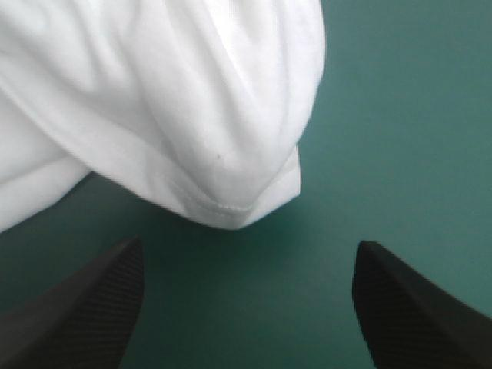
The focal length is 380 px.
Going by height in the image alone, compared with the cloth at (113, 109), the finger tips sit lower.
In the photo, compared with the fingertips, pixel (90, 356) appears lower.
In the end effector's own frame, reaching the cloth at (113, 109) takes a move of 5.5 cm to the left, 4.1 cm up and 4.9 cm forward.
